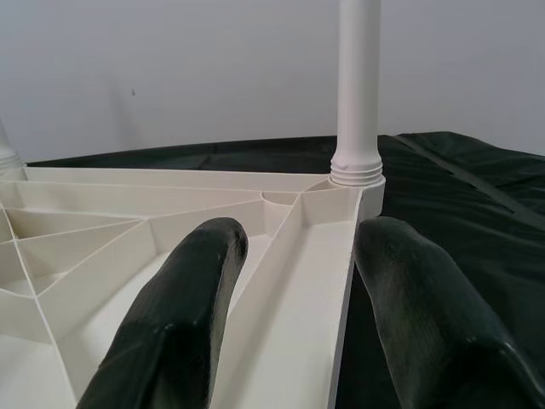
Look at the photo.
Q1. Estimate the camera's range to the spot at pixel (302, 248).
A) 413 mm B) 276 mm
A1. B

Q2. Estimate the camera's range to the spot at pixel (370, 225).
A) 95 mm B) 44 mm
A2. A

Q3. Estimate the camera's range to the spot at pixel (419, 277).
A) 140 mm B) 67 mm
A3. B

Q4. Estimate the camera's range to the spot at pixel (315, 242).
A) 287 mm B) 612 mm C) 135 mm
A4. A

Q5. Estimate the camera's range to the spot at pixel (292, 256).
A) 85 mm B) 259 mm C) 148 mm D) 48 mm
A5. B

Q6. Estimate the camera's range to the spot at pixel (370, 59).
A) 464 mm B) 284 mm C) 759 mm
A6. B

